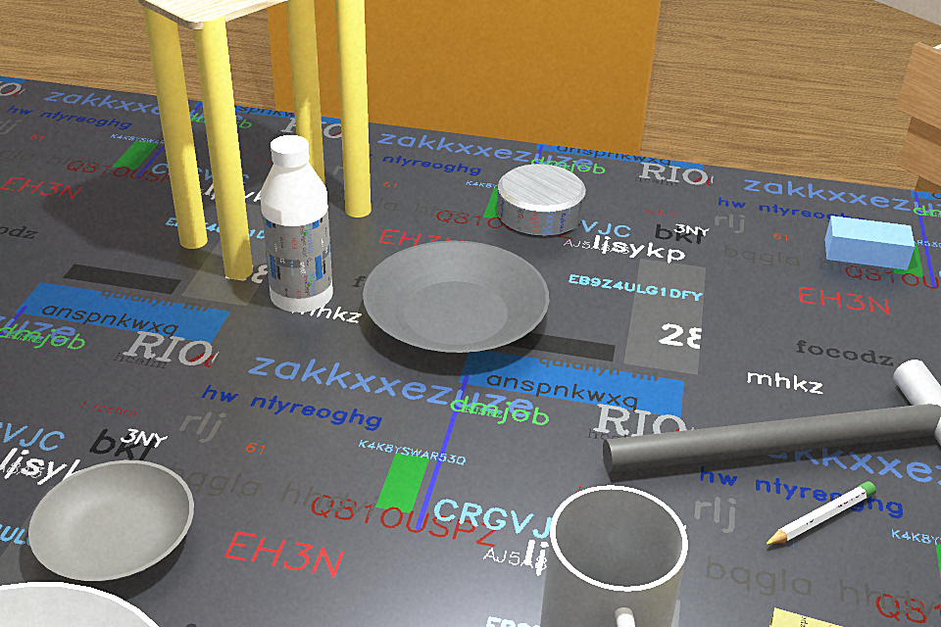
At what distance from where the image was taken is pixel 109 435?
856 millimetres

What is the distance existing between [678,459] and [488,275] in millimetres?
270

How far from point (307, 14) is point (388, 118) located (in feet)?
4.795

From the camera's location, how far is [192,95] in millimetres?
2801

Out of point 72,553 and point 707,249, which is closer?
point 72,553

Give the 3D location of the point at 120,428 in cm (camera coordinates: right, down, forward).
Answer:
(-26.7, 8.8, 86.2)

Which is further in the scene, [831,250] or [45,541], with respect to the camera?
[831,250]

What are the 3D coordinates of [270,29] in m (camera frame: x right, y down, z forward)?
(-0.427, -0.605, 2.410)

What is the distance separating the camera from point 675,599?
66.4 cm

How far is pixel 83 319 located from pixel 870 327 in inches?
26.74

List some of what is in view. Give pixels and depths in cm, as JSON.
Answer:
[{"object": "plate", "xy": [456, 296], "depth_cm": 99.9}, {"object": "bottle", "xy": [296, 229], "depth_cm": 92.9}]

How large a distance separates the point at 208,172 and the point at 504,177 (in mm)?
308

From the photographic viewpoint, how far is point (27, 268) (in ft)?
3.351

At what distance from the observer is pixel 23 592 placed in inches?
25.61

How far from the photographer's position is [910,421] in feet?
2.816

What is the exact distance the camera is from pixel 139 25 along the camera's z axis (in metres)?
3.117

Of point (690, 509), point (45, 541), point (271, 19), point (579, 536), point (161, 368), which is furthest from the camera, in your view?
point (271, 19)

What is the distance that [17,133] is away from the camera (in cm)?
121.5
